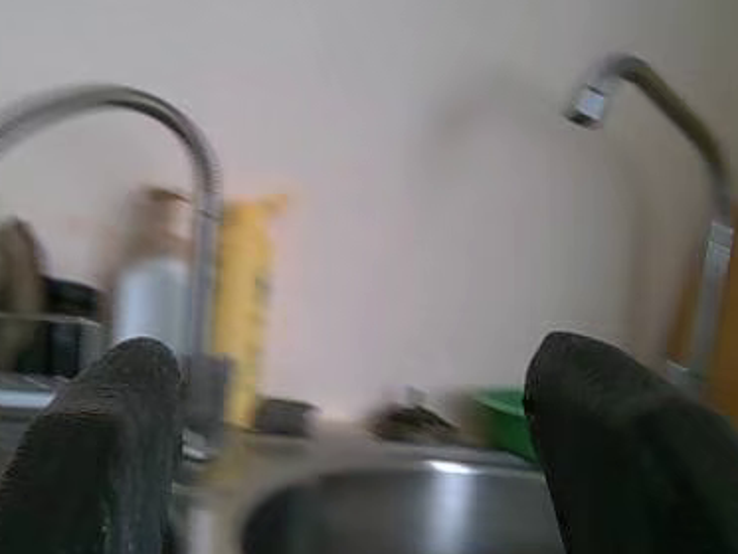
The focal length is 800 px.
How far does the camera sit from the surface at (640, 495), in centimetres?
Close to 7.2 centimetres.

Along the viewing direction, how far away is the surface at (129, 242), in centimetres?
About 61.8 centimetres from the camera.

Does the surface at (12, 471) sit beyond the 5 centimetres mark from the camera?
Yes.

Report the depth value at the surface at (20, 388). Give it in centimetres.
Its depth is about 54.9 centimetres.

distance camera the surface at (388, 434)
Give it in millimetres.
664 millimetres from the camera.

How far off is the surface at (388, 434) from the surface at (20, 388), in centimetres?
Roughly 29.2 centimetres in a straight line.

